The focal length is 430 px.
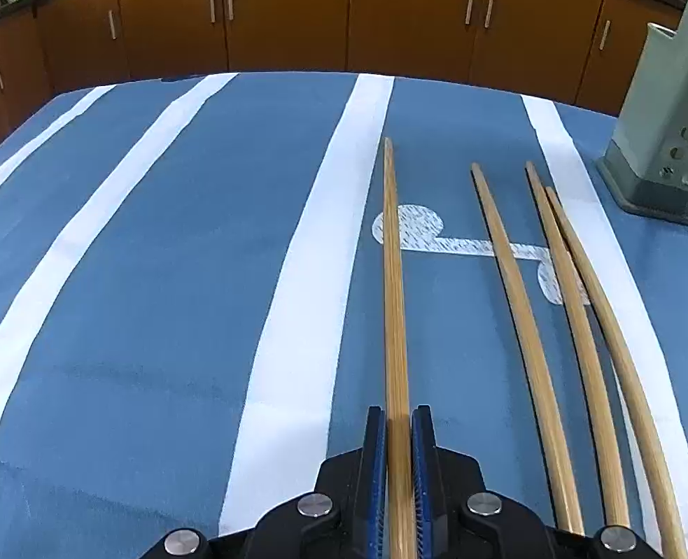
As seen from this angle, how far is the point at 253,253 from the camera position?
0.179m

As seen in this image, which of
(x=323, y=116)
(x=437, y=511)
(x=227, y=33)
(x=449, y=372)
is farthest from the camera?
(x=227, y=33)

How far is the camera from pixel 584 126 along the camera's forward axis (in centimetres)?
28.1

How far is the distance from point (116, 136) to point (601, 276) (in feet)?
1.017

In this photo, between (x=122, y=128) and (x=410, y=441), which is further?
(x=122, y=128)

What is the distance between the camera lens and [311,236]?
0.186 meters

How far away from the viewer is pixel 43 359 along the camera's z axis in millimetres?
141

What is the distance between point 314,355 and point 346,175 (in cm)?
10.9

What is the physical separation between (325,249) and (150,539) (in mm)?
128

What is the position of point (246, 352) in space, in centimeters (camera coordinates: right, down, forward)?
(-3.4, 2.4, 14.5)

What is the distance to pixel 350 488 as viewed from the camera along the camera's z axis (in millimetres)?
83

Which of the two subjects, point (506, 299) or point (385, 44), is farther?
point (385, 44)

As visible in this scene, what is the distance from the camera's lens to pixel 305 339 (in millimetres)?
148

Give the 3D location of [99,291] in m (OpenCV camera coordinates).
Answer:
(-0.106, 0.003, 0.165)

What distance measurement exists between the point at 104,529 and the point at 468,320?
0.145m

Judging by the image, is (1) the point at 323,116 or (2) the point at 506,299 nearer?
(2) the point at 506,299

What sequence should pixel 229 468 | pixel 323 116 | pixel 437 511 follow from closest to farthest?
1. pixel 437 511
2. pixel 229 468
3. pixel 323 116

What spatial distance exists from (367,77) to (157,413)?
28.5 centimetres

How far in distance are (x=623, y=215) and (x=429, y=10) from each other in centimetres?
113.8

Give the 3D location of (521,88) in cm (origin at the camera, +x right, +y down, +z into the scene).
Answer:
(54.3, -62.4, 120.2)

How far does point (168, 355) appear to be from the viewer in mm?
144

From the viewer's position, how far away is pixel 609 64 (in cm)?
106.9

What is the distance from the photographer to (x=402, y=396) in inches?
5.07
